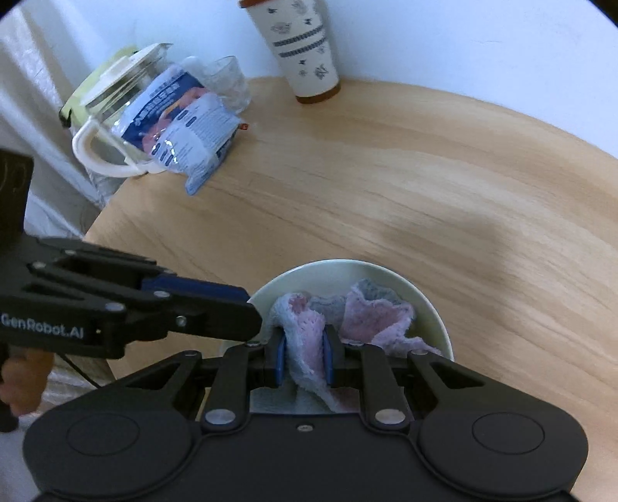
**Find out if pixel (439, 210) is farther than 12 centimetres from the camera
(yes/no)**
Yes

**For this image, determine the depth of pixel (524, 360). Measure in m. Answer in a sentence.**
Relative to the camera, pixel (524, 360) sits at a depth of 0.140 metres.

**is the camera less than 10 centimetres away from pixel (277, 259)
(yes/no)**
No

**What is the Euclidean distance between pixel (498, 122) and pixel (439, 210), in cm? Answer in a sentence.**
The segment joining pixel (498, 122) and pixel (439, 210) has a length of 14.9 centimetres.

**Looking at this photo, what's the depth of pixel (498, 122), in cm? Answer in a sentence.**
The z-distance from the camera to pixel (498, 122) is 22.4 centimetres.

